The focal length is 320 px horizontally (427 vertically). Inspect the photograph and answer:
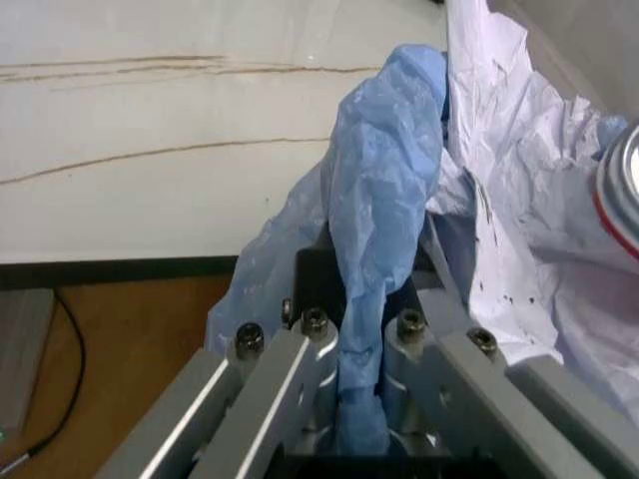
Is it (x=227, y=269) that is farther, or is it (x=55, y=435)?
(x=55, y=435)

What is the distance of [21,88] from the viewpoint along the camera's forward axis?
20.3 cm

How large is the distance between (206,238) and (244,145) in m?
0.080

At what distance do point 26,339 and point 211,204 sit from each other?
2.679 feet

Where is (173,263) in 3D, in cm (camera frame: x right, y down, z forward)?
(-8.9, 1.1, 20.1)

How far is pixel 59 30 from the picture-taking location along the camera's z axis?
23.5cm

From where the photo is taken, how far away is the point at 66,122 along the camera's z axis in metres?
0.206

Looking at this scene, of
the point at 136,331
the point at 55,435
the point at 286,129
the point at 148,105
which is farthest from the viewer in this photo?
the point at 136,331

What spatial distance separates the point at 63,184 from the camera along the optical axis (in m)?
0.189

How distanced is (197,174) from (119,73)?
8.6cm

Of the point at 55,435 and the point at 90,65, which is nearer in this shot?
the point at 90,65

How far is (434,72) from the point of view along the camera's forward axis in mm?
100

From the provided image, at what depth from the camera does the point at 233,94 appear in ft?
0.951

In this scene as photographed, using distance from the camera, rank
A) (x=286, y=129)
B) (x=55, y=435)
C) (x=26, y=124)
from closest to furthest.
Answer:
(x=26, y=124)
(x=286, y=129)
(x=55, y=435)

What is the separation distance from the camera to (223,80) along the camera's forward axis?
293 millimetres

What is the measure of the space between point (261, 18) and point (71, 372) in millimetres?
810

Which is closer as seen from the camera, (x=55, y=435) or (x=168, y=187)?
(x=168, y=187)

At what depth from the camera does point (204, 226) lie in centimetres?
21.8

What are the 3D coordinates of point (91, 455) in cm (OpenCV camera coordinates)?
(-51.8, 37.1, 73.7)

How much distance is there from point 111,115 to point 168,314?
0.822m

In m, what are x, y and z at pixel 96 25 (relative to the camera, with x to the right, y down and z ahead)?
(-0.174, -0.128, 0.254)

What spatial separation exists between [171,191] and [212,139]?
0.172 ft

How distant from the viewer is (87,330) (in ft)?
2.773
